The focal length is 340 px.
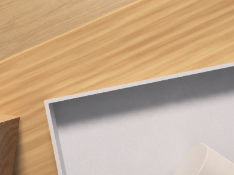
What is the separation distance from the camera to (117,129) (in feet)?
0.81

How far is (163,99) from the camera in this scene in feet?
0.81

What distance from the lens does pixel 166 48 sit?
249mm

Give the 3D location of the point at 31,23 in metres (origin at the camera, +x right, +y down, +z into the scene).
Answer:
(-0.248, -0.187, 0.986)

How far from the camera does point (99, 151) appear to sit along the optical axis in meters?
0.25

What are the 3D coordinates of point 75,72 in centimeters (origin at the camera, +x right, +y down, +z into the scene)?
(-3.1, -1.1, 24.9)

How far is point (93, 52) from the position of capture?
0.25 metres

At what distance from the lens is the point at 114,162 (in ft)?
0.81

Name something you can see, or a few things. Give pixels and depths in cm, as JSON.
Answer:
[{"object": "tray", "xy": [158, 129], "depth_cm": 24.6}]

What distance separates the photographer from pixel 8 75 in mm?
250

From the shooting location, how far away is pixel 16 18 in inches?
38.82
